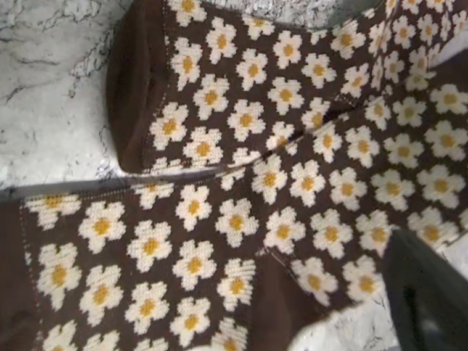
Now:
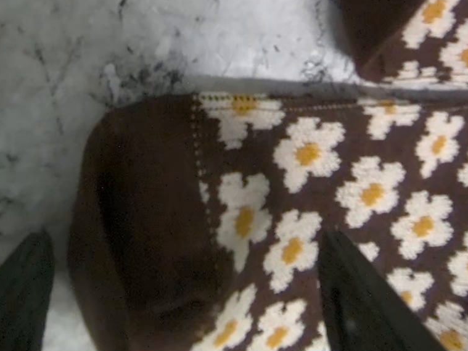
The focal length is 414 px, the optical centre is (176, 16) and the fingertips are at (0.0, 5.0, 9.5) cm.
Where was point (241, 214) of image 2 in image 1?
[56, 270]
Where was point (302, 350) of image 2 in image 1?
out of view
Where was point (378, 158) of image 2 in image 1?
[150, 221]
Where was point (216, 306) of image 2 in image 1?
[40, 333]
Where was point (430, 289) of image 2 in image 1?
[210, 310]
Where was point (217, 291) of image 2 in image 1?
[39, 321]
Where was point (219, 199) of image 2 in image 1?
[39, 262]
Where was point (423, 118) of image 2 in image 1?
[177, 190]
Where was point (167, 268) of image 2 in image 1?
[4, 311]
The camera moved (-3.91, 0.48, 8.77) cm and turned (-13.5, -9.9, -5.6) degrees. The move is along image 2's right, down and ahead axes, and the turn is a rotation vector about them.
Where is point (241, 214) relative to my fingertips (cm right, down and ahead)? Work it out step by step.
Match in image 1: (56, 270)
Lens distortion: small
Without the rotation = (56, 270) rotated by (13.5, 9.9, 5.6) degrees = (122, 137)
Shift in x = 122 - 241 = -119 px
Pixels from centre = 122 - 176 = -54 px
Depth = (focal length · move right - pixels from centre · move ahead) / shift = (414 · (-3.91) - (-54) · 8.77) / (-119) = (-1618.74 - (-473.58)) / (-119) = -1145.16 / (-119) = 9.6 cm
Right of the camera ≈ 1.5 cm
Down from the camera ≈ 4.3 cm
Offset = (right, down, depth) - fingertips = (1.5, 4.3, 9.6) - (0.0, 5.0, 9.5) = (1.5, -0.7, 0.1) cm
Between the fingers? yes
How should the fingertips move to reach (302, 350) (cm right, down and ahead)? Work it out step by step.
Match in image 1: out of view, so can't triangulate
Estimated depth ≈ 11.9 cm
Right of the camera ≈ 3.6 cm
Down from the camera ≈ 9.0 cm
Offset = (right, down, depth) - fingertips = (3.6, 9.0, 11.9) - (0.0, 5.0, 9.5) = (3.6, 4.0, 2.4) cm
Between the fingers? no
